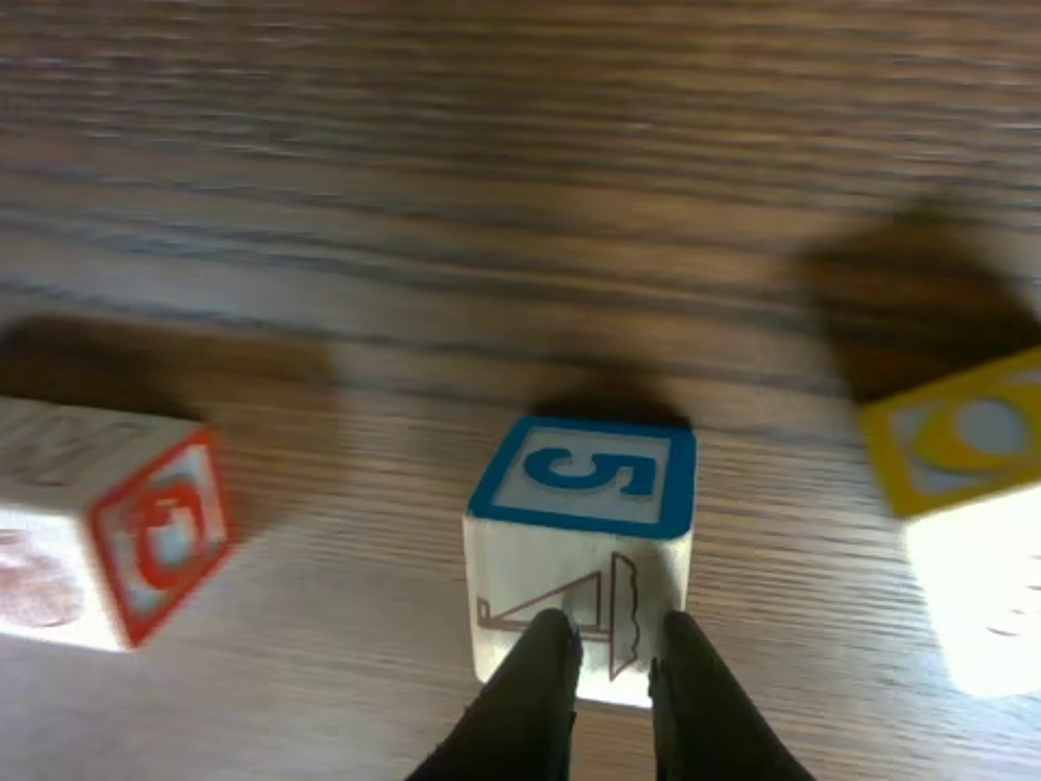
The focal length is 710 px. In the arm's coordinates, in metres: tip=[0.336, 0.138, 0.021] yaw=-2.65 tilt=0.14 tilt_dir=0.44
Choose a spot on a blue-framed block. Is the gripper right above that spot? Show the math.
Blue-framed block: at (671, 523)
Going straight down, the gripper lands at: (608, 645)
Error right in the picture: about 0.007 m
Error up in the picture: about 0.015 m
Picture right, in the arm's axes = (cos(yaw), sin(yaw)) = (cos(-2.65), sin(-2.65)) = (-0.882, -0.472)
Picture up, in the arm's axes = (-sin(yaw), cos(yaw)) = (0.472, -0.882)
Move = error right * picture right + error up * picture up = 0.007 * (-0.882, -0.472) + 0.015 * (0.472, -0.882) = (0.001, -0.017) m
Goal = tip + move = (0.336, 0.138) + (0.001, -0.017) = (0.337, 0.121) m
Length of the move = sqrt(0.001^2 + (-0.017)^2) = 0.017 m
Lined up (within 0.02 m)? 0.017 < 0.02, so yes
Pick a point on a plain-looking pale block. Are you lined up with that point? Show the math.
Plain-looking pale block: at (1022, 463)
Going straight down, the gripper lands at: (608, 645)
Error right in the picture: about 0.048 m
Error up in the picture: about 0.029 m
Picture right, in the arm's axes = (cos(yaw), sin(yaw)) = (cos(-2.65), sin(-2.65)) = (-0.882, -0.472)
Picture up, in the arm's axes = (-sin(yaw), cos(yaw)) = (0.472, -0.882)
Move = error right * picture right + error up * picture up = 0.048 * (-0.882, -0.472) + 0.029 * (0.472, -0.882) = (-0.029, -0.048) m
Goal = tip + move = (0.336, 0.138) + (-0.029, -0.048) = (0.307, 0.090) m
Length of the move = sqrt((-0.029)^2 + (-0.048)^2) = 0.056 m
Lined up (within 0.02 m)? 0.056 >= 0.02, so no
